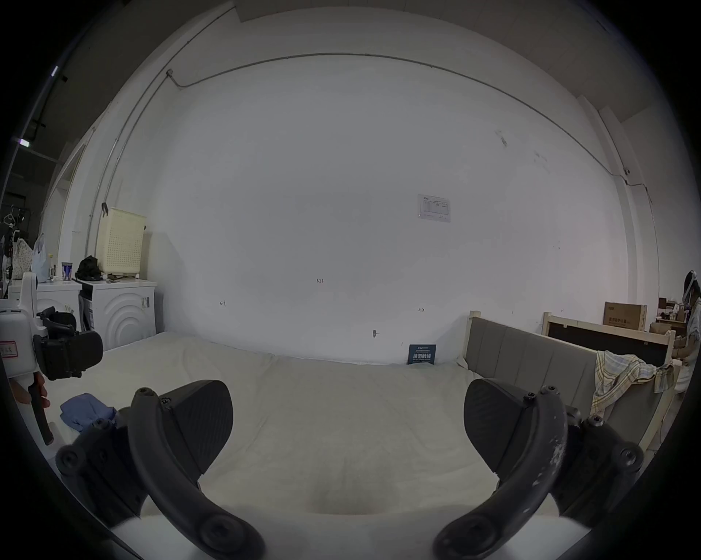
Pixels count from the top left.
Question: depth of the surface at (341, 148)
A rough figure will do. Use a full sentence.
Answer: The depth of the surface at (341, 148) is 118 centimetres.

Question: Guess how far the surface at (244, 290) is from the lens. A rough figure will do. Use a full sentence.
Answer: From the look of it, the surface at (244, 290) is 117 centimetres from the camera.

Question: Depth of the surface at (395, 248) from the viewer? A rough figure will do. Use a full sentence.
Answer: The z-distance from the camera to the surface at (395, 248) is 119 centimetres.

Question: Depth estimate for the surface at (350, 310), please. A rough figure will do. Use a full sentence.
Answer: Measured from the camera, the surface at (350, 310) is 118 centimetres away.

